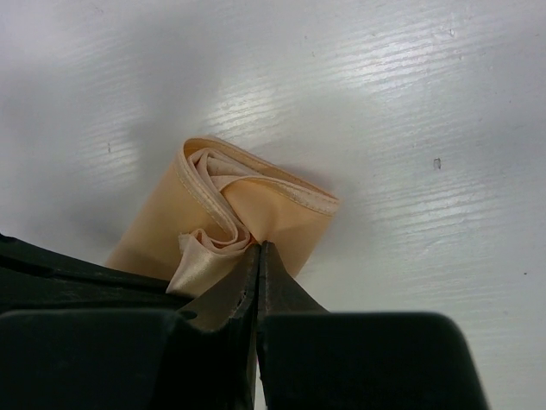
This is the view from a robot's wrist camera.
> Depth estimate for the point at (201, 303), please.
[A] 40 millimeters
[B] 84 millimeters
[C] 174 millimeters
[B]
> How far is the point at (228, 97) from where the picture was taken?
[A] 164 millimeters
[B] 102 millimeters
[A]
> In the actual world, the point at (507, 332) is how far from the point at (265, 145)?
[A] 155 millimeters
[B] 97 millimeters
[A]
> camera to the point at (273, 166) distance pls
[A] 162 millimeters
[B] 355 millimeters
[A]
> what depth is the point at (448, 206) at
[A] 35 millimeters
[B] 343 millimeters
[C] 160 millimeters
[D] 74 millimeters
[C]
